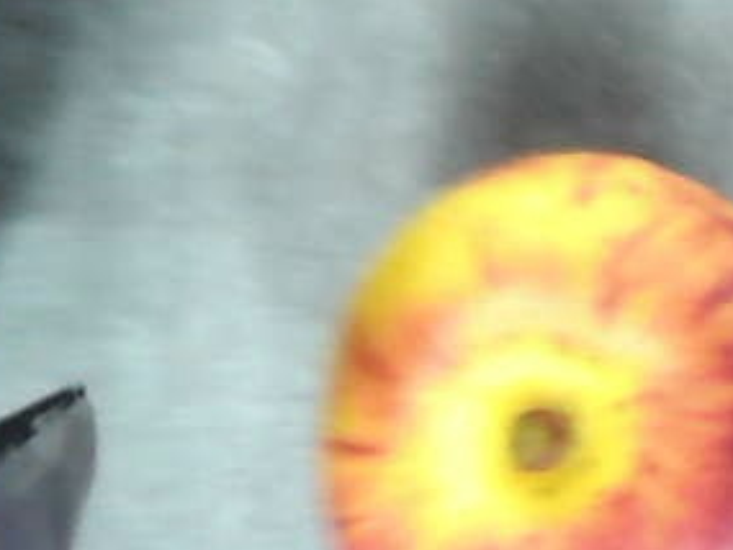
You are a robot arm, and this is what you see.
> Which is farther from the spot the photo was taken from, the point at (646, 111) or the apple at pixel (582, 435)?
point at (646, 111)
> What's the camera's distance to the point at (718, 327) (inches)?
5.2
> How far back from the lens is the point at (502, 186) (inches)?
5.7
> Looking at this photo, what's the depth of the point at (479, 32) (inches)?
8.2
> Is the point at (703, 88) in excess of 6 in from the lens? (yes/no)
Yes.
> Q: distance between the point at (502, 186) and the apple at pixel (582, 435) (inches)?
1.3
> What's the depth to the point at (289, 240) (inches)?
8.5
